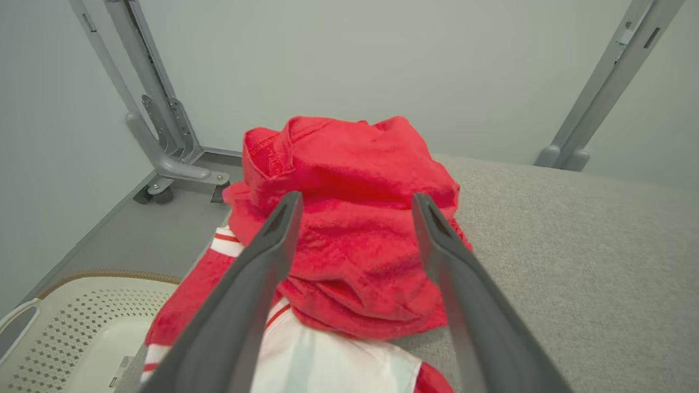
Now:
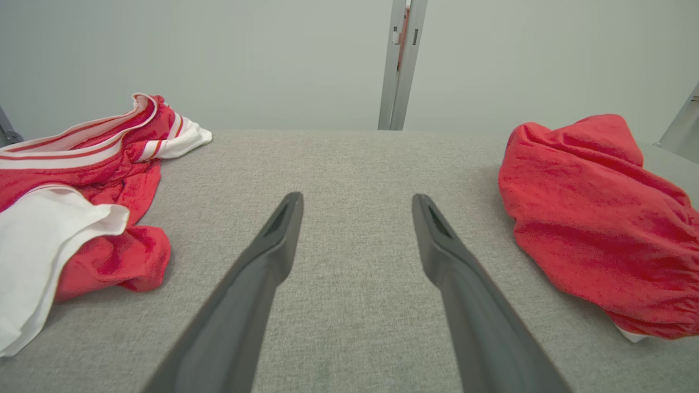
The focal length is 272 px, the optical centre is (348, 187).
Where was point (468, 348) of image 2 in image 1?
on the gripper
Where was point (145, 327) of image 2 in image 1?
out of view
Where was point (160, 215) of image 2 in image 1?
hidden
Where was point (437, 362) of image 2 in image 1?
out of view
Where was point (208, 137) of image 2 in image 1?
hidden
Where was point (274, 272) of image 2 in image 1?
on the gripper
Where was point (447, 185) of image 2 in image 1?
out of view
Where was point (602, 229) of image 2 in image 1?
out of view
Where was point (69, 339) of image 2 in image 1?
out of view
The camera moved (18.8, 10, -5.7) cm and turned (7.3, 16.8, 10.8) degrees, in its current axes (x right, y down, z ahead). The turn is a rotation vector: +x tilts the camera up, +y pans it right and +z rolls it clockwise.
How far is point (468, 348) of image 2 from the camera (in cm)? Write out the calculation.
In image 1: it moves with the camera, so can't triangulate
Estimated depth ≈ 6.0 cm
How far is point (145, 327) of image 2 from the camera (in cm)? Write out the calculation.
In image 1: out of view, so can't triangulate
Estimated depth ≈ 17.1 cm
